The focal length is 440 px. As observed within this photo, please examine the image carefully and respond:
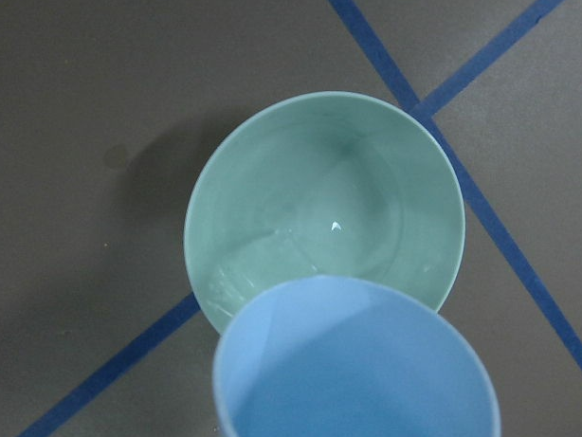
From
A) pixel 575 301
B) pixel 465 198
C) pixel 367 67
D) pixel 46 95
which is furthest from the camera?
pixel 575 301

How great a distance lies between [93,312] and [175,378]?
0.174 ft

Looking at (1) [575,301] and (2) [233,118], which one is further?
(1) [575,301]

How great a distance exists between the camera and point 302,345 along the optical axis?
0.157 m

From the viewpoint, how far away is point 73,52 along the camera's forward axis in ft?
0.628

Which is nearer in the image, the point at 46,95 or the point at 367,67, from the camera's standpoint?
the point at 46,95

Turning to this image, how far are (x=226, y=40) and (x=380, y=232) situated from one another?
4.72 inches

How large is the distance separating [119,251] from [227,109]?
8.5 centimetres

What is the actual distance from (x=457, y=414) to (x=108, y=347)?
16.2 centimetres

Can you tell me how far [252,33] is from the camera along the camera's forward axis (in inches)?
8.03

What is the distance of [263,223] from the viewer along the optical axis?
0.217 metres

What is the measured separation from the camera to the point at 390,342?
152 millimetres

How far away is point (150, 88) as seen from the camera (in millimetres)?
200

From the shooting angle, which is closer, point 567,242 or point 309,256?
point 309,256

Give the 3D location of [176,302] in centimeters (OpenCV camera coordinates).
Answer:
(-5.7, 4.2, 21.7)

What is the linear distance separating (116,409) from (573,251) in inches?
10.56

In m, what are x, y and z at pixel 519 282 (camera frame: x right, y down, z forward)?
(0.133, 0.037, 0.253)

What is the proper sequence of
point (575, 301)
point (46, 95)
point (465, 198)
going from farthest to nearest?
point (575, 301) → point (465, 198) → point (46, 95)

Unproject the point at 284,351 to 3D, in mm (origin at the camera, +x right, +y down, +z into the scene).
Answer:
(-2, 47, 157)

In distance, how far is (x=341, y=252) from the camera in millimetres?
225

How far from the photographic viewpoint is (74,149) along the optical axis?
19.8 centimetres

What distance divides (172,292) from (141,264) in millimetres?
20

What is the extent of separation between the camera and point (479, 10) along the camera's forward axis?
8.76 inches
